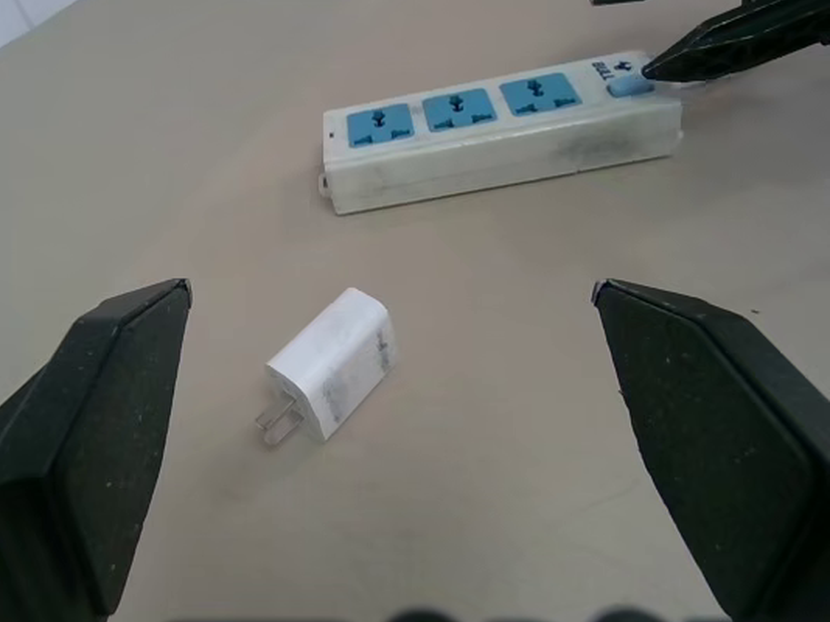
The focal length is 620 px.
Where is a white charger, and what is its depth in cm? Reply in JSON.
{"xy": [344, 353], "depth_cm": 22.4}
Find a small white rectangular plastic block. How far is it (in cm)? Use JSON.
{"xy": [575, 117], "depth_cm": 29.1}
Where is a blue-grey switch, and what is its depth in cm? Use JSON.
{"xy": [628, 86], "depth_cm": 29.6}
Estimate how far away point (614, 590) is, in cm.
16.9
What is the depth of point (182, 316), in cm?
9.8
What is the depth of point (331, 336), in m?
0.23
